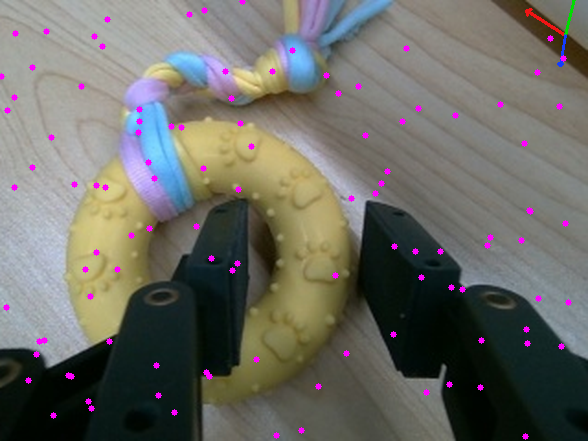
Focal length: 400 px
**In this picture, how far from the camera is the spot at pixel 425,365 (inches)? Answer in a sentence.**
The camera is 3.0 in from the spot at pixel 425,365.

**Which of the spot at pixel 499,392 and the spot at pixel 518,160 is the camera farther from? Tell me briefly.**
the spot at pixel 518,160

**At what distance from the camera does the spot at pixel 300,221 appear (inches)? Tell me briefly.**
Around 3.5 in.

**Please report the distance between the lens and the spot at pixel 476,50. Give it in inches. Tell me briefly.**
Around 5.1 in.

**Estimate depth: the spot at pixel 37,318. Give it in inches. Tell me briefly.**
4.1 in.

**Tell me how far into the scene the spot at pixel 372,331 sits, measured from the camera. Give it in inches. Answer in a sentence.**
I'd estimate 4.3 in.

